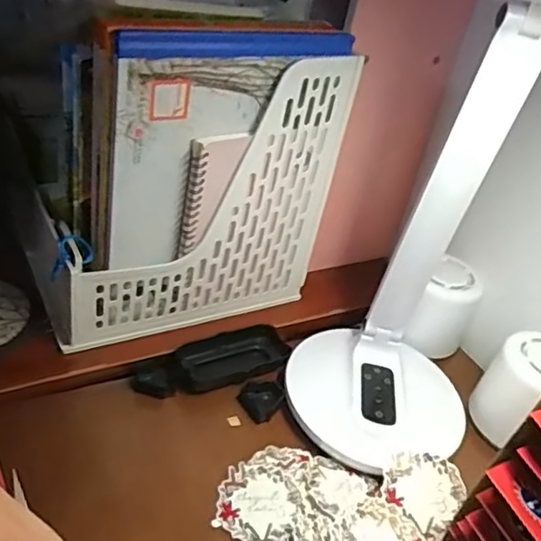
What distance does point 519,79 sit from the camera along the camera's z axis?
1.282 feet

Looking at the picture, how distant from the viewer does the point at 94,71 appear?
0.407 meters

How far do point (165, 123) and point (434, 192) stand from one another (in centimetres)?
21.7

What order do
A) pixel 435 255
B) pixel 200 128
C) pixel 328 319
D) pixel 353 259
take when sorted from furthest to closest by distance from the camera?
1. pixel 353 259
2. pixel 328 319
3. pixel 435 255
4. pixel 200 128

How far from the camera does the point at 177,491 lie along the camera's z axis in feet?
1.476

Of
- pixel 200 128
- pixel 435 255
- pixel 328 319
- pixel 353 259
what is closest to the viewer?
pixel 200 128

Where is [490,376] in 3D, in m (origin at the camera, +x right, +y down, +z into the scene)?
(0.211, 0.102, 0.564)

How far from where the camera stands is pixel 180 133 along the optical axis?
1.456ft

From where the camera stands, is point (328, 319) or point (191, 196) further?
point (328, 319)

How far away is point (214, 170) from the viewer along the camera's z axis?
47.3 cm

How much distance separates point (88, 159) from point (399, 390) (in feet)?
1.144

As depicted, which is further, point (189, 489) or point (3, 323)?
point (3, 323)

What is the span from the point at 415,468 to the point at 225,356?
0.660ft

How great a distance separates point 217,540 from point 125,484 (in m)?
0.084

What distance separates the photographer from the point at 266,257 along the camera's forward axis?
57.7 centimetres

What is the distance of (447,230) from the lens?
18.91 inches

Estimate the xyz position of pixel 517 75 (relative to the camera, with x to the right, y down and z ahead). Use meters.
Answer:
(0.164, -0.130, 0.389)

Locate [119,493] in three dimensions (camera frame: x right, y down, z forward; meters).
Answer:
(-0.117, 0.173, 0.437)

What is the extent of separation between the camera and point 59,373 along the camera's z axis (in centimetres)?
50.3

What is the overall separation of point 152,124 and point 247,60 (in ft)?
0.291

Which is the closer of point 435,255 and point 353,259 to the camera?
point 435,255

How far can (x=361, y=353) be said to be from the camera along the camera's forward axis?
1.862ft

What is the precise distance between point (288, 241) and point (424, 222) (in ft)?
0.493
